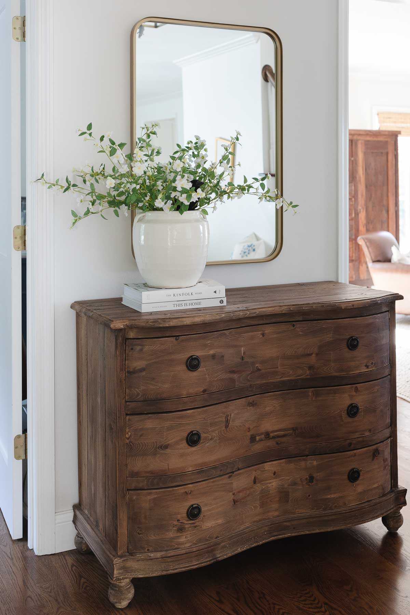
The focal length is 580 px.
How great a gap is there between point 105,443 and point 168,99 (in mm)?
1226

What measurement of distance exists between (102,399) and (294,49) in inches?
62.4

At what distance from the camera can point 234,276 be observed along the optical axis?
2.31 m

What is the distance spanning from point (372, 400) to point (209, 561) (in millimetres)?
778

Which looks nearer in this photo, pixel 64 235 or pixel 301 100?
pixel 64 235

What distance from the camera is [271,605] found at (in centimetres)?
171

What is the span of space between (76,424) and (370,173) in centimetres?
590

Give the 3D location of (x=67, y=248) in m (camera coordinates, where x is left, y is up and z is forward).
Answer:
(0.48, 0.21, 2.00)

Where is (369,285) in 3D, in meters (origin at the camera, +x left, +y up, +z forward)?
(-2.07, 0.27, 7.26)

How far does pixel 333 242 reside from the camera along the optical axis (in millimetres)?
2482

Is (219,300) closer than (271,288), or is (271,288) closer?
(219,300)

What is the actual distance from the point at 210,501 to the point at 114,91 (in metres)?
1.42

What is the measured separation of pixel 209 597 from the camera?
5.81 feet

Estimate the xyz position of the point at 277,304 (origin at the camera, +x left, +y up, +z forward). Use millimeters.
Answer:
(-229, 8, 1831)

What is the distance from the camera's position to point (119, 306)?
6.04 ft

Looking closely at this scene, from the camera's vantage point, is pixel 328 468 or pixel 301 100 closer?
pixel 328 468

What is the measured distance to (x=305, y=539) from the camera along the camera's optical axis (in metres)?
2.11

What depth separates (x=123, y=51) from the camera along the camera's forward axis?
2.03 metres

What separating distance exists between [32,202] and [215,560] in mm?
1296

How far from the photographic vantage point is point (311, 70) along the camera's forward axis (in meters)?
2.37

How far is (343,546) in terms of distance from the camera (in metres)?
2.05
